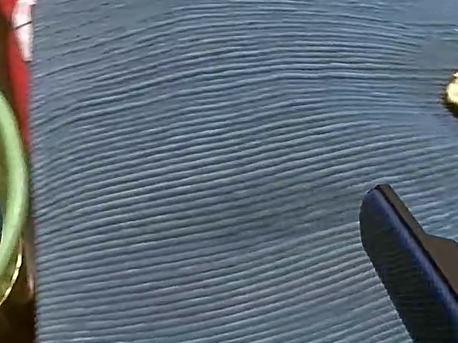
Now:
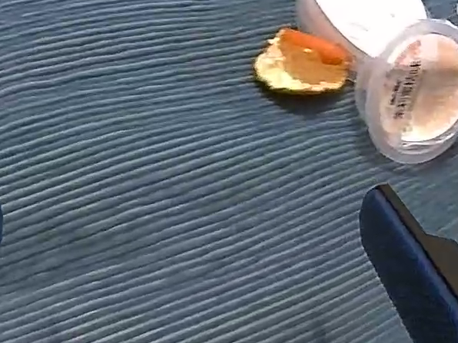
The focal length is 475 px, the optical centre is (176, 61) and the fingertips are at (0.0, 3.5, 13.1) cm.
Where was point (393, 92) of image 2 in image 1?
out of view
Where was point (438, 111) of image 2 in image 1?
out of view
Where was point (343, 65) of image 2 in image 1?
out of view
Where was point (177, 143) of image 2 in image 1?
[406, 135]
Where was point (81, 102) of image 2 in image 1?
[336, 95]
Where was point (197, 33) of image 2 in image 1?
[405, 60]
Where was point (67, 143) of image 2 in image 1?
[332, 123]
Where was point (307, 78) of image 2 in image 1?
out of view
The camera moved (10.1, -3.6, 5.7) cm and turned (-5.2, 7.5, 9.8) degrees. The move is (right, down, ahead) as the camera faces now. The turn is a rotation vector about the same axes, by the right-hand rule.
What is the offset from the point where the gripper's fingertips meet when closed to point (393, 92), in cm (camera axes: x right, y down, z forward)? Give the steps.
Match in image 1: out of view, so can't triangulate
Depth ≈ 20.3 cm
Right of the camera ≈ 10.0 cm
Down from the camera ≈ 1.5 cm
From the fingertips = (right, down, depth) - fingertips = (10.0, 1.5, 20.3) - (0.0, 3.5, 13.1) = (10.0, -2.0, 7.2) cm
Would closing now pinch that exact spot? no
